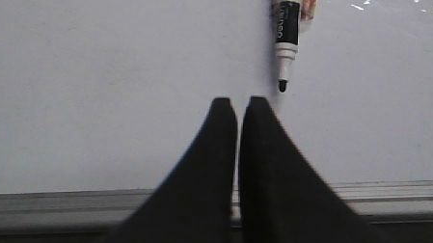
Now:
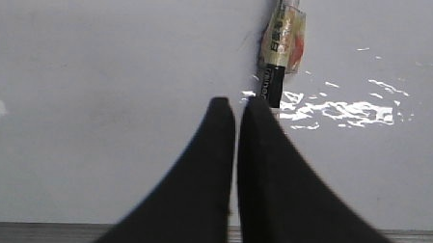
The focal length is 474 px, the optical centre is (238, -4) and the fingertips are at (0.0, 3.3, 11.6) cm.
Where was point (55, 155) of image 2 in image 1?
[62, 117]
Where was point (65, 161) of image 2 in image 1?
[72, 123]
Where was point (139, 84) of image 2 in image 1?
[150, 40]
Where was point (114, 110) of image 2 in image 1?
[125, 67]
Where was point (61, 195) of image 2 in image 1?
[66, 160]
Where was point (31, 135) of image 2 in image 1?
[36, 98]
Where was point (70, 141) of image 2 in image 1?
[79, 101]
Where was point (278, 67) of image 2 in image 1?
[292, 4]
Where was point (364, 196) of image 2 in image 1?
[402, 144]
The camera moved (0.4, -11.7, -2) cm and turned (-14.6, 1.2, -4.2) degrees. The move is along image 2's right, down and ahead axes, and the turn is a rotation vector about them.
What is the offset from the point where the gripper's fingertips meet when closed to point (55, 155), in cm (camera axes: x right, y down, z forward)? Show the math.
In image 1: (62, 117)
Lens distortion: small
With the camera's turn undone = (62, 117) rotated by (14.6, -1.2, 4.2) degrees = (52, -19)
Parallax in y = -19 - 155 = -174 px
Pixels from centre = -19 - (-4) = -15 px
Depth = (focal length · move down - pixels from centre · move ahead) / parallax = (474 · (-11.7) - (-15) · (-2)) / (-174) = (-5545.8 - 30) / (-174) = -5575.8 / (-174) = 32.0 cm
Right of the camera = (x - centre x) · depth / focal length = (55 - 238) · 32.0 / 474 = -12.4 cm
Down from the camera = (y - centre y) · depth / focal length = (155 - (-4)) · 32.0 / 474 = 10.7 cm
From the fingertips = (right, down, depth) - fingertips = (-12.4, 10.7, 32.0) - (0.0, 3.3, 11.6) = (-12.4, 7.4, 20.4) cm
Between the fingers? no
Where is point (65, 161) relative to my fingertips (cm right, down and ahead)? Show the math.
In image 1: (72, 123)
Lens distortion: small
With the camera's turn undone = (72, 123) rotated by (14.6, -1.2, 4.2) degrees = (62, -13)
Parallax in y = -13 - 161 = -174 px
Pixels from centre = -13 - (-4) = -9 px
Depth = (focal length · move down - pixels from centre · move ahead) / parallax = (474 · (-11.7) - (-9) · (-2)) / (-174) = (-5545.8 - 18) / (-174) = -5563.8 / (-174) = 32.0 cm
Right of the camera ≈ -11.6 cm
Down from the camera ≈ 11.0 cm
From the fingertips = (right, down, depth) - fingertips = (-11.6, 11.0, 32.0) - (0.0, 3.3, 11.6) = (-11.6, 7.7, 20.4) cm
Between the fingers? no
